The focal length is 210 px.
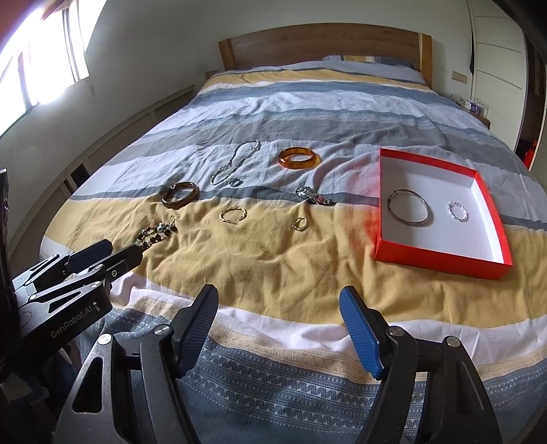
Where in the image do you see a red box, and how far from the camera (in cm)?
(442, 255), 17.4 cm

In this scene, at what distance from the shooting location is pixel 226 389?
0.389 feet

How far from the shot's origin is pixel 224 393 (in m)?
0.117

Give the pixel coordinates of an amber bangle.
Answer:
[299, 159]

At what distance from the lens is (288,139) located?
0.466 m

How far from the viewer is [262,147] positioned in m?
0.456

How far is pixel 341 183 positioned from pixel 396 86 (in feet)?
3.713

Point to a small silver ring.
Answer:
[457,211]

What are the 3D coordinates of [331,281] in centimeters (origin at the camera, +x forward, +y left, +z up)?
(21.4, -6.2, -6.3)

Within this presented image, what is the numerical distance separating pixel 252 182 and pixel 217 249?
14.6 cm

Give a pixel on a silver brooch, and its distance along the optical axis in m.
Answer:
(313, 195), 0.313 m

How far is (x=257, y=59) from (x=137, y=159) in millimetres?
1567

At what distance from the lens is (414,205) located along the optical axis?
269 mm

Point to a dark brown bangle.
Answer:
(180, 195)

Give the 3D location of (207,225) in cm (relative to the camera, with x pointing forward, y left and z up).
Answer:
(30.9, 9.9, -0.5)

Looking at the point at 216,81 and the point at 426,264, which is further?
the point at 216,81

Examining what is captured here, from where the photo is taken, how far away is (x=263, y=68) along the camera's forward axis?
132.6cm

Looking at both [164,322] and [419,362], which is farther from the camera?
[164,322]

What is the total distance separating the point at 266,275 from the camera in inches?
8.83

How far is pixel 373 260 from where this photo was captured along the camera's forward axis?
0.225 metres

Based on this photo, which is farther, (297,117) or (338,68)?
(338,68)

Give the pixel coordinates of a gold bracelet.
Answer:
(232, 215)

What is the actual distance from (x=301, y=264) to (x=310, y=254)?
1.8 cm
